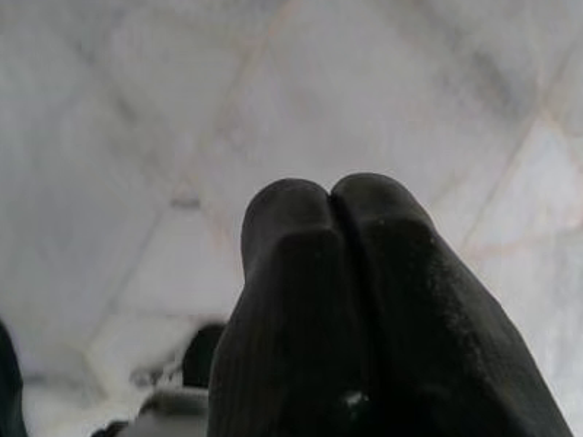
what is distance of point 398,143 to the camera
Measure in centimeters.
~64.2 centimeters
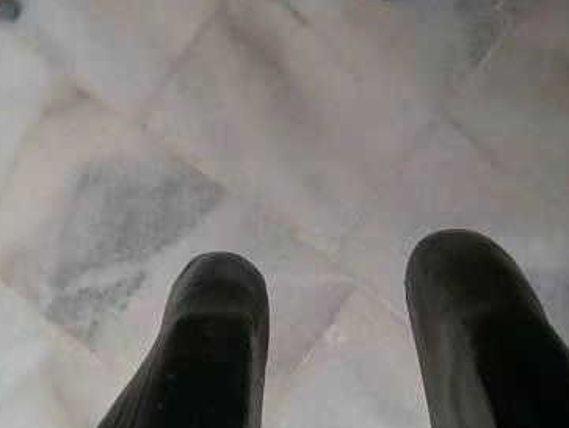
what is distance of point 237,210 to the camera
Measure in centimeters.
~68.9 centimeters
